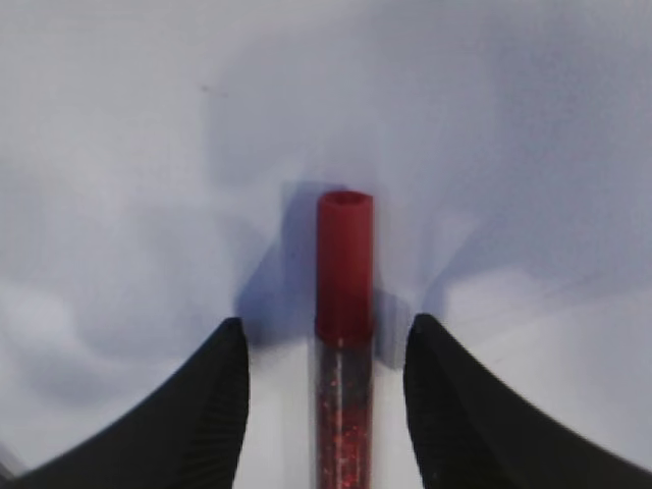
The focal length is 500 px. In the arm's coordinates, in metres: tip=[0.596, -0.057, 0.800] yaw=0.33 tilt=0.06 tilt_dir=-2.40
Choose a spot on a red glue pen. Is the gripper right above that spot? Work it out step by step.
Red glue pen: pixel (343, 307)
Going straight down, the gripper lands at: (323, 330)
Gap right in the picture ~ 0.005 m
Gap up in the picture ~ 0.012 m
Picture right, in the arm's axes = (cos(yaw), sin(yaw)) = (cos(0.33), sin(0.33)) = (0.946, 0.324)
Picture up, in the arm's axes = (-sin(yaw), cos(yaw)) = (-0.324, 0.946)
Move = gap right * picture right + gap up * picture up = 0.005 * (0.946, 0.324) + 0.012 * (-0.324, 0.946) = (0.001, 0.013) m
Target = tip + move = (0.596, -0.057) + (0.001, 0.013) = (0.597, -0.044) m
Distance to move = sqrt(0.001**2 + 0.013**2) = 0.013 m
Lined up (within 0.02 m)? 0.013 < 0.02, so yes
